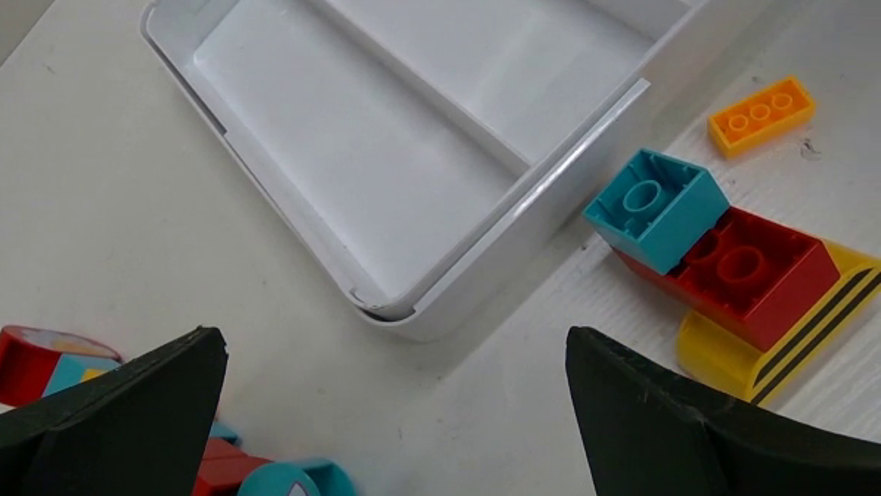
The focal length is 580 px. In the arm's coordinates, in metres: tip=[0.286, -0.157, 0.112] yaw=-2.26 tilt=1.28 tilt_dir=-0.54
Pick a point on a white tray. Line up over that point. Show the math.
White tray: pixel (427, 83)
Going straight down, the gripper lands at: (504, 392)
Error right in the picture ≈ -0.020 m
Error up in the picture ≈ 0.140 m
Picture right, in the arm's axes = (cos(yaw), sin(yaw)) = (cos(-2.26), sin(-2.26)) = (-0.636, -0.772)
Picture up, in the arm's axes = (-sin(yaw), cos(yaw)) = (0.772, -0.636)
Move = error right × picture right + error up × picture up = -0.020 × (-0.636, -0.772) + 0.140 × (0.772, -0.636) = (0.121, -0.074) m
Target = tip + move = (0.286, -0.157) + (0.121, -0.074) = (0.407, -0.231) m
Length of the move = √(0.121² + (-0.074)²) = 0.142 m
Lined up before moving (within 0.02 m)? 0.142 ≥ 0.02, so no
